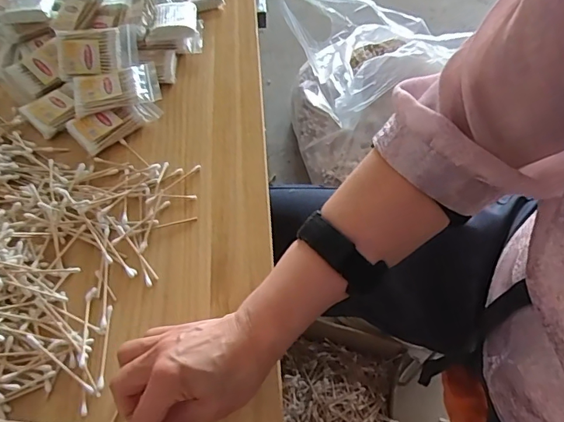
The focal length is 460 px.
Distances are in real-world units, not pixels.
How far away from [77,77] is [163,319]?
30.4cm

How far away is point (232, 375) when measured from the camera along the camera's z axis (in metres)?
0.33

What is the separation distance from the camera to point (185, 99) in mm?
566

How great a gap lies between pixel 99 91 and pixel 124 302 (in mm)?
245

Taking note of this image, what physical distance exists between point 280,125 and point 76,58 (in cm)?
69.3

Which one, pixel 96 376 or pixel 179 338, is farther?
pixel 96 376

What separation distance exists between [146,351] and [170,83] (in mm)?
344

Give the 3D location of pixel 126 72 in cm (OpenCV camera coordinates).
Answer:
(-17.9, -16.0, 53.8)

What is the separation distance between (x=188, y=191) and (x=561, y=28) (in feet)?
1.17

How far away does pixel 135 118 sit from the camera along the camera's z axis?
20.79 inches

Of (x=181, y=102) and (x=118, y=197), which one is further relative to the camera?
(x=181, y=102)

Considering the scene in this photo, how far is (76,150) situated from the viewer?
51.9 cm

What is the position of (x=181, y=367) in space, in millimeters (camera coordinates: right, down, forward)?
(-69, 108, 321)

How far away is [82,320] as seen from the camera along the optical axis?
1.342 ft

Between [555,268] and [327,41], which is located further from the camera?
[327,41]

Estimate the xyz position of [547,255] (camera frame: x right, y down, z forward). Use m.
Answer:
(0.152, 0.025, 0.266)

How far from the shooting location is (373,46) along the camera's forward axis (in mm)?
1095

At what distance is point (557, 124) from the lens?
0.892 ft

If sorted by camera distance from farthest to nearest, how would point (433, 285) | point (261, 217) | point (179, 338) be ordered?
1. point (261, 217)
2. point (433, 285)
3. point (179, 338)

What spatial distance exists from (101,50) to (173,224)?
241mm

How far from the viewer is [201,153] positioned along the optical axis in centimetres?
51.6

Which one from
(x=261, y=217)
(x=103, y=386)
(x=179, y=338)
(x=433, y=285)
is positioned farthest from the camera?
(x=261, y=217)

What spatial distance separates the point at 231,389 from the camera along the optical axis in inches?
12.93
